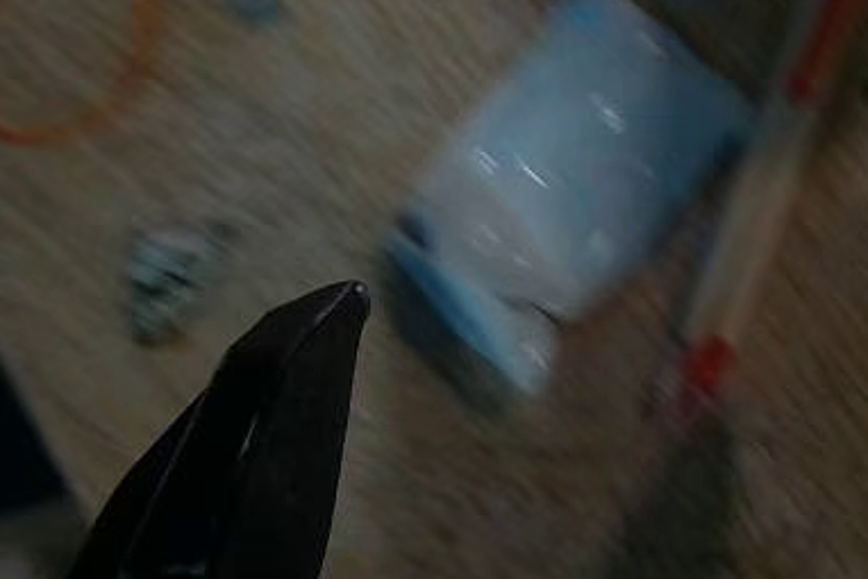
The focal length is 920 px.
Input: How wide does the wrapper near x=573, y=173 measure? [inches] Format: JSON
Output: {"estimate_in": 1.5}
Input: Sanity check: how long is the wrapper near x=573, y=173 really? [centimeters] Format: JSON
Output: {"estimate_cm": 6.9}
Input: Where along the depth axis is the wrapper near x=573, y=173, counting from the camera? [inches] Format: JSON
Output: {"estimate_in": 6.1}
